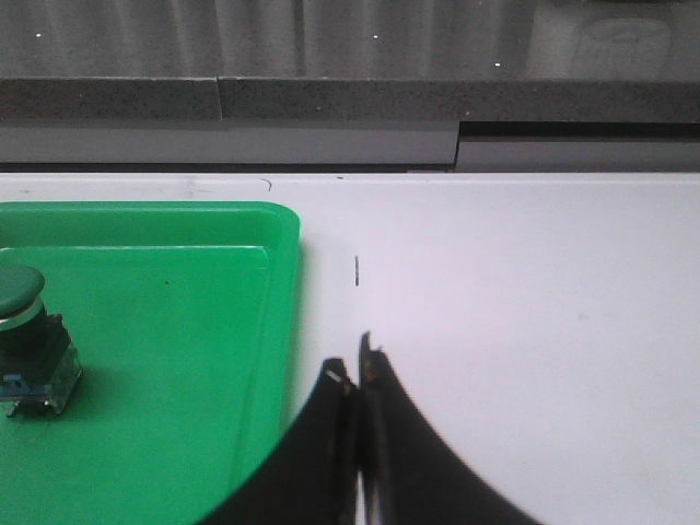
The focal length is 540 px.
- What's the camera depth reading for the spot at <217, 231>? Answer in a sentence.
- The estimated depth of the spot at <217, 231> from the camera is 416 millimetres.
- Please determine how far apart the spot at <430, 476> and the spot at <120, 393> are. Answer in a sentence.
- The spot at <430, 476> and the spot at <120, 393> sit about 269 millimetres from each other.
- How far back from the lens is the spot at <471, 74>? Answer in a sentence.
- Seen from the camera, the spot at <471, 74> lies at a depth of 496 millimetres.
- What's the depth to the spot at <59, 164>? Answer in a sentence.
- Relative to the camera, the spot at <59, 164> sits at a depth of 542 millimetres.
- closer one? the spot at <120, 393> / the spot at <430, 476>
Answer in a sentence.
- Weighing the spot at <120, 393> against the spot at <430, 476> for camera distance, the nearer is the spot at <430, 476>.
